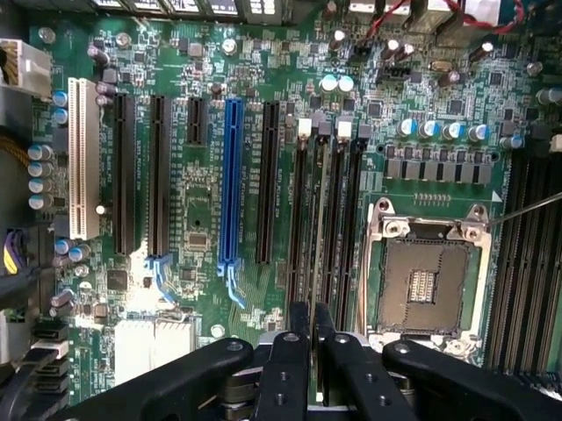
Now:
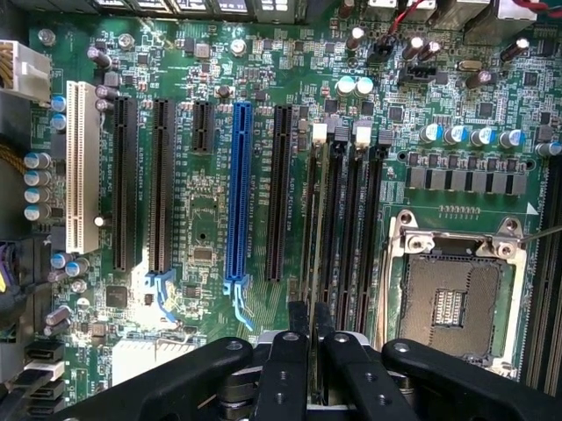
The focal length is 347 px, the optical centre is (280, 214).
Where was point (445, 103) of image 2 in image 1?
[419, 100]
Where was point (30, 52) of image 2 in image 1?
[32, 49]
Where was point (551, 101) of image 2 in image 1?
[514, 99]
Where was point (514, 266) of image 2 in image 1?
[480, 248]
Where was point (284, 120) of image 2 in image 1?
[272, 115]
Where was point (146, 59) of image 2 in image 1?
[142, 57]
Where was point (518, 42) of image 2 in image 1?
[483, 45]
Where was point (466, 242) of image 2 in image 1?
[438, 227]
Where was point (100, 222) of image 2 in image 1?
[101, 210]
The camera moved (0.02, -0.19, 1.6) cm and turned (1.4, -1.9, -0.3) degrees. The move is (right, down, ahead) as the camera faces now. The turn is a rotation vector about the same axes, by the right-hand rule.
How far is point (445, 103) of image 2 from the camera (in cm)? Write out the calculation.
Same point in image 1: (419, 100)
Lens distortion: small
Corrected for the turn = (419, 100) rotated by (-1.4, 1.9, 0.3) degrees = (432, 109)
Disparity in x = 432 - 445 = -13 px
Pixels from centre = 432 - 280 = 152 px
Depth = (focal length · move right - pixels from centre · move ahead) / disparity = (347 · 0.02 - 152 · 1.6) / (-13) = (6.94 - 243.2) / (-13) = -236.26 / (-13) = 18.2 cm
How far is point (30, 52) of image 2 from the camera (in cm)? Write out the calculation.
Same point in image 1: (32, 49)
Lens distortion: small
Corrected for the turn = (32, 49) rotated by (-1.4, 1.9, 0.3) degrees = (52, 62)
Disparity in x = 52 - 30 = 22 px
Pixels from centre = 52 - 280 = -228 px
Depth = (focal length · move right - pixels from centre · move ahead) / disparity = (347 · 0.02 - (-228) · 1.6) / 22 = (6.94 - (-364.8)) / 22 = 371.74 / 22 = 16.9 cm
